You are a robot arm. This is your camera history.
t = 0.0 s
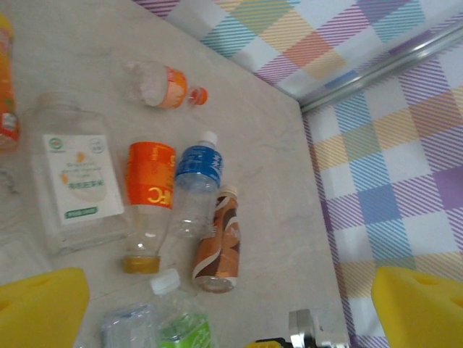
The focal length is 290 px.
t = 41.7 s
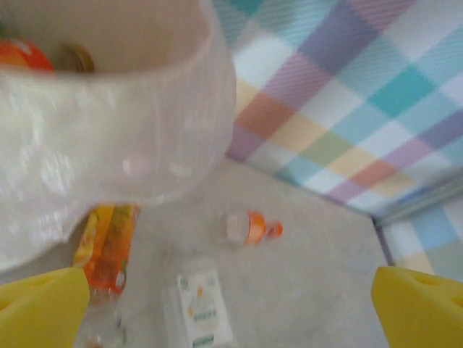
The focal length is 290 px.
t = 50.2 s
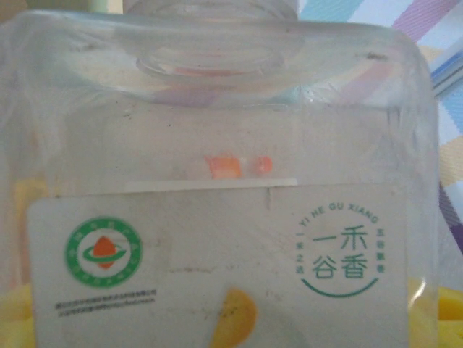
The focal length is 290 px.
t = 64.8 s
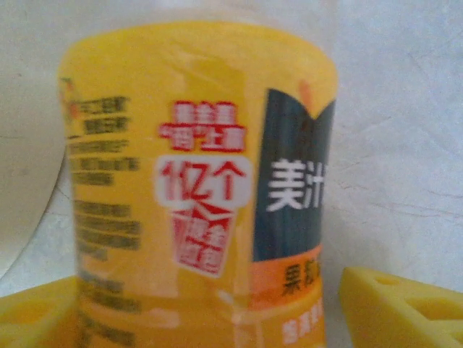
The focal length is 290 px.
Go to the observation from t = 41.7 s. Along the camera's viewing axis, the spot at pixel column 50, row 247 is 331 mm out.
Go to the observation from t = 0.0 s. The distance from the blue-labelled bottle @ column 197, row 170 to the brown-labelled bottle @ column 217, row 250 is 108 mm.
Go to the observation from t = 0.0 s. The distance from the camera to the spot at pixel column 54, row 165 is 258 mm.
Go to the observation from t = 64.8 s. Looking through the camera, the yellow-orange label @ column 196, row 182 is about 58 mm away.
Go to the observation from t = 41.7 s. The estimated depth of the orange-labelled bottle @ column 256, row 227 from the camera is 470 mm.
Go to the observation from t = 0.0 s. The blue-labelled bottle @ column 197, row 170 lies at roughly 384 mm from the camera.
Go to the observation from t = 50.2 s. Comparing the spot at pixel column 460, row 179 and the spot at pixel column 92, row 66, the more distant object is the spot at pixel column 460, row 179.
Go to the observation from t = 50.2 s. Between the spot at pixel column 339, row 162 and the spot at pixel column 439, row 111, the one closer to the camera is the spot at pixel column 339, row 162.
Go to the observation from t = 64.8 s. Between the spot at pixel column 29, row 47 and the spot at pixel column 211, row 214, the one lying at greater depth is the spot at pixel column 29, row 47.
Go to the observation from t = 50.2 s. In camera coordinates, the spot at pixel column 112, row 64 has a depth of 220 mm.
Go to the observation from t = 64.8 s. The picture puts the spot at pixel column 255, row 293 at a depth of 61 mm.
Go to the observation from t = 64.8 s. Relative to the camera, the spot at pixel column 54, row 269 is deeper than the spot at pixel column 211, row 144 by 51 mm.
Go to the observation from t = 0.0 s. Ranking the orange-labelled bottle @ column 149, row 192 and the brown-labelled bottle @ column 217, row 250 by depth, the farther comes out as the brown-labelled bottle.
